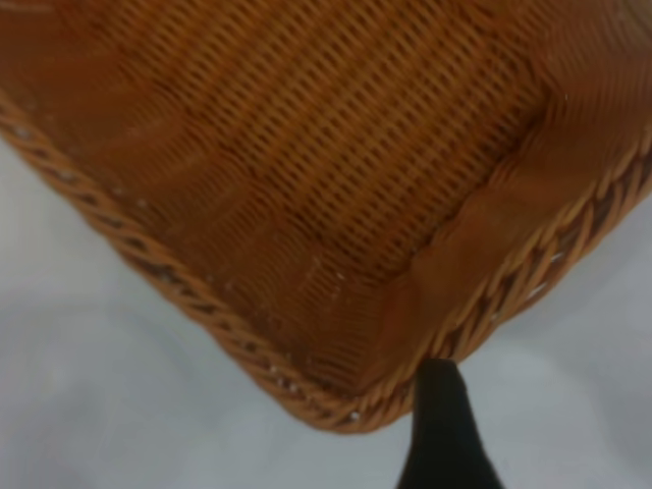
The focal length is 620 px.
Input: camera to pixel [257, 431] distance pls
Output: around 33.0 centimeters
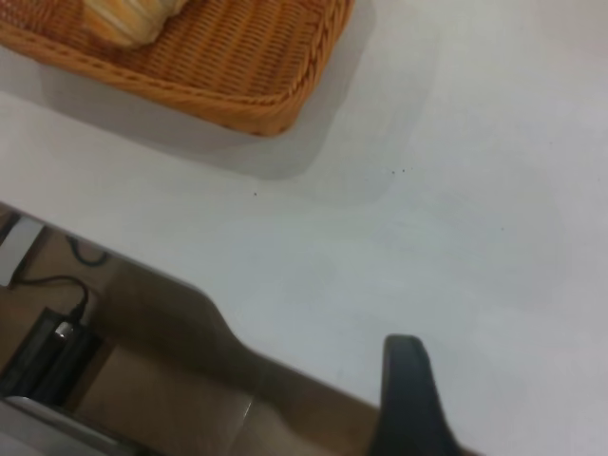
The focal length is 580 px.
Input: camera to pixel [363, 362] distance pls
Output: around 40.3 centimeters
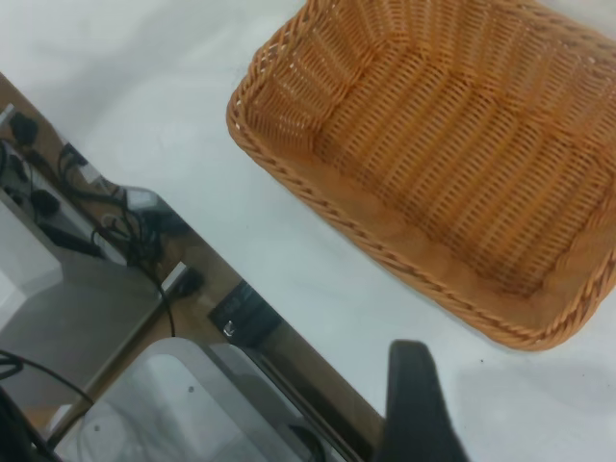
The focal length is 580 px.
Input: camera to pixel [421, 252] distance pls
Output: around 42.1 centimeters
